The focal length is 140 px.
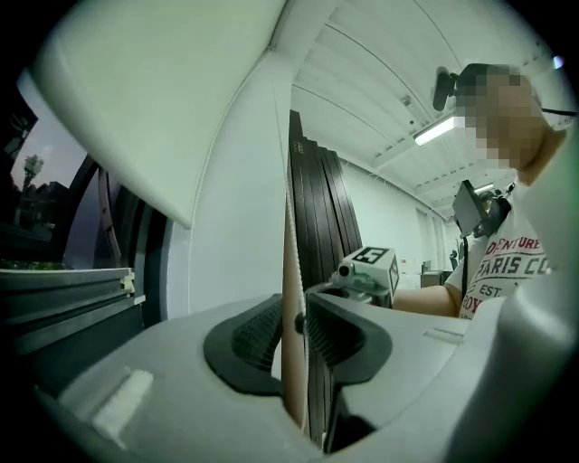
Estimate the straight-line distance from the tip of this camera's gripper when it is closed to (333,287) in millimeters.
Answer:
131

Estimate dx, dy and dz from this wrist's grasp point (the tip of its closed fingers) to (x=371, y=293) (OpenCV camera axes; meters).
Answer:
(0.108, 0.037, 0.058)

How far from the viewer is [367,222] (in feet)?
6.707

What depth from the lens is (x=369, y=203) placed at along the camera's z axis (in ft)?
7.124

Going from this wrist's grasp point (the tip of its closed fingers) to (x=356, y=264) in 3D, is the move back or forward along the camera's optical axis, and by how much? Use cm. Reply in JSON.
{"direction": "forward", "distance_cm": 10.2}

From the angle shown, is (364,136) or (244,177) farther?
(364,136)

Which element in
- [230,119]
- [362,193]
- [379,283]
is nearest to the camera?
[379,283]

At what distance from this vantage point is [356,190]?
6.941 ft

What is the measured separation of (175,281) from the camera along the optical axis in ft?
0.698

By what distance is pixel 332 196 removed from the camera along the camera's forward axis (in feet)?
2.028

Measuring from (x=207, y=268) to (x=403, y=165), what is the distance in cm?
339.4

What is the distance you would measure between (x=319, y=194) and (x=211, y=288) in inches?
20.87

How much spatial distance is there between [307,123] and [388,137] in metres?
1.292

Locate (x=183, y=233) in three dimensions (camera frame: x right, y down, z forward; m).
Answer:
(-0.217, 0.007, 0.237)

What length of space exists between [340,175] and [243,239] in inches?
24.48

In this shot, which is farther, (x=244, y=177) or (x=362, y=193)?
(x=362, y=193)

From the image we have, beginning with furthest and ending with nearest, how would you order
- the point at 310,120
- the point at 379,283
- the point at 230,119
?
1. the point at 310,120
2. the point at 230,119
3. the point at 379,283

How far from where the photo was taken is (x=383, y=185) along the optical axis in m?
2.488

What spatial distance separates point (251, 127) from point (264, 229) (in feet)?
1.016

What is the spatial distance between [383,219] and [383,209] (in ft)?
0.707

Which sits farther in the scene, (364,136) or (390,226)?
(390,226)

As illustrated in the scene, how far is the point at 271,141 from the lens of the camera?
35.8 cm

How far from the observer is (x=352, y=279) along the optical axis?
0.208 meters

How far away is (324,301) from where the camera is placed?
8.3 centimetres

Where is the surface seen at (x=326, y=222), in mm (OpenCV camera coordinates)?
(154, -35, 572)

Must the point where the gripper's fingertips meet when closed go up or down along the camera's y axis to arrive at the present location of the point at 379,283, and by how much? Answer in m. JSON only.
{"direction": "down", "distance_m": 0.027}

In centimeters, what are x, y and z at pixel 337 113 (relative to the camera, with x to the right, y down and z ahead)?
(61.4, -150.6, 139.1)
